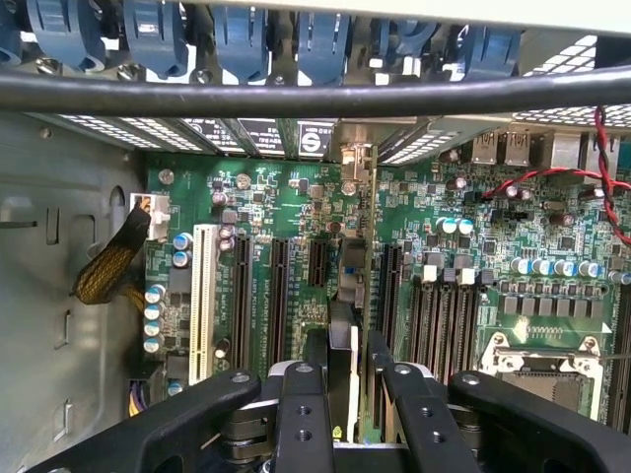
Estimate depth: the point at (103, 357). Roughly is fine.
189 millimetres.
Checking: how far is the point at (103, 357) from the point at (279, 77)? Roughly is fine.
163 millimetres.
For the point at (399, 15) and the point at (620, 352), whose distance to the camera is larger?
The point at (620, 352).
What's the camera depth reading for the point at (279, 77)? Roughly is fine.
102 millimetres.
Estimate how far the point at (399, 15) lies from the point at (620, 352) in the physical scene. Roughly is fine.
253 millimetres.
Let me know the depth of the point at (470, 48). Roughly is fine.
92 millimetres.
How far back from the lens is the point at (170, 379)? Roughly is fine.
216 millimetres.
